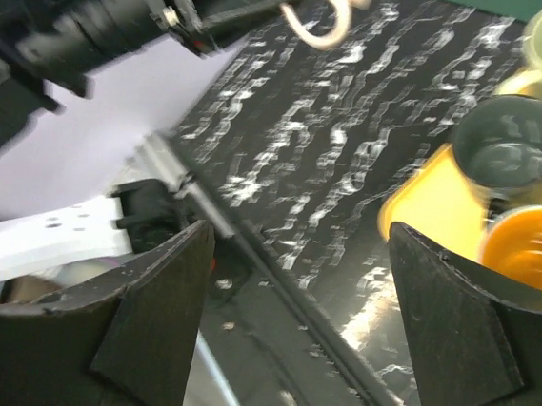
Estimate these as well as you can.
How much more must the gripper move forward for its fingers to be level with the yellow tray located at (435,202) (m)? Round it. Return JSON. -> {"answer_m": 0.16}
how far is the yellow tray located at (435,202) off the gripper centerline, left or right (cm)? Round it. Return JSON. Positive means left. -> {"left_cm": -15}
